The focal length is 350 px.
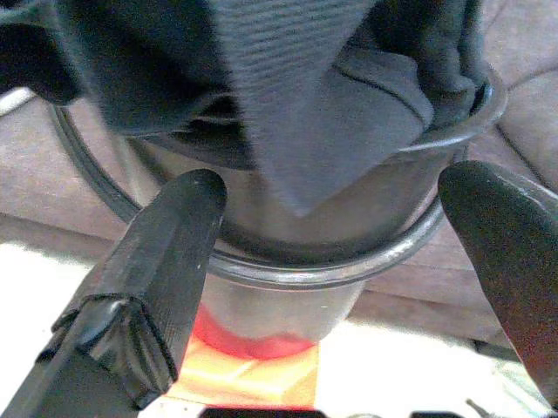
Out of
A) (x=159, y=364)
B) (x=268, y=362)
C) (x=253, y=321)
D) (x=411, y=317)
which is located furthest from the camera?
(x=411, y=317)

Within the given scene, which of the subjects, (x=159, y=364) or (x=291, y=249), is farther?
(x=291, y=249)

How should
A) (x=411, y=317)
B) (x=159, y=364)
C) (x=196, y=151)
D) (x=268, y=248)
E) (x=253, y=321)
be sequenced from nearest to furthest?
(x=159, y=364)
(x=196, y=151)
(x=268, y=248)
(x=253, y=321)
(x=411, y=317)

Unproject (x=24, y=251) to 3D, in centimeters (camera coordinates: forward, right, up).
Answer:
(92.9, -65.7, -11.7)

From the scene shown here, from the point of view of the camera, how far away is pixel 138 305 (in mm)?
58

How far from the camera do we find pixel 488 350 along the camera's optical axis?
2.724ft

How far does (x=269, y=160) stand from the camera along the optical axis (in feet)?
0.262

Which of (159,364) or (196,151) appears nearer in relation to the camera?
(159,364)

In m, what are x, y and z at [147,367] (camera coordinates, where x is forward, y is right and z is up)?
(0.061, -0.022, -0.028)

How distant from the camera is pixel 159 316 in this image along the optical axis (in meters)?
0.061

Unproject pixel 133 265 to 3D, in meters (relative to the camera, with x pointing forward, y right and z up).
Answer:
(0.061, -0.025, -0.010)

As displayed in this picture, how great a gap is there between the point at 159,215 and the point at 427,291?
26.56 inches

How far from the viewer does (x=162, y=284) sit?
62 mm

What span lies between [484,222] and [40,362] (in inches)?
3.62

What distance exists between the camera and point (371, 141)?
10.8 centimetres

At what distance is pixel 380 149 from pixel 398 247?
0.109 metres

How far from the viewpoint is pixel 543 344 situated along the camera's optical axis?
0.231 ft

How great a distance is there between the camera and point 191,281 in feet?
0.234

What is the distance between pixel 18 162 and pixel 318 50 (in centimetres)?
73.4

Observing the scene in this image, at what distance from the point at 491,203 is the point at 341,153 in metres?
0.039

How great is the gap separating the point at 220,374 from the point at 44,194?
0.505 metres

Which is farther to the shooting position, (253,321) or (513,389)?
(513,389)

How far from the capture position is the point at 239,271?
7.50 inches
